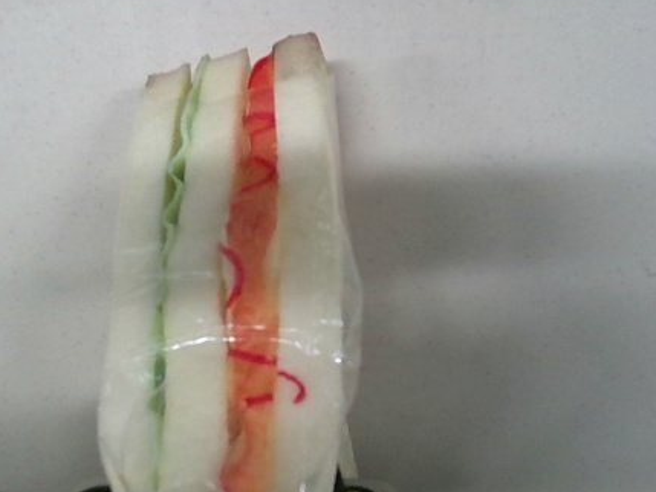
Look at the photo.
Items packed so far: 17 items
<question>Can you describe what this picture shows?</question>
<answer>A plastic-wrapped sandwich made of white bread with green and reddish-orange fillings is seen against a plain pale surface.</answer>
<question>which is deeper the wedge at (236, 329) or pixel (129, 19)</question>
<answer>Pixel (129, 19)</answer>
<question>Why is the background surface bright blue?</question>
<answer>It isn't; it's pale grey or off-white.</answer>
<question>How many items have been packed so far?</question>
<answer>17 items have been packed so far.</answer>
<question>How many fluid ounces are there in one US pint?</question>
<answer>16 fluid ounces</answer>
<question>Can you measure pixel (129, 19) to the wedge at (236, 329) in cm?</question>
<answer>10.5cm</answer>
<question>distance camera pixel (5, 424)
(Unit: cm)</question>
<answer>18.8cm</answer>
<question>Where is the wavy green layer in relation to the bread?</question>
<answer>The wavy green layer is between two slices of white bread.</answer>
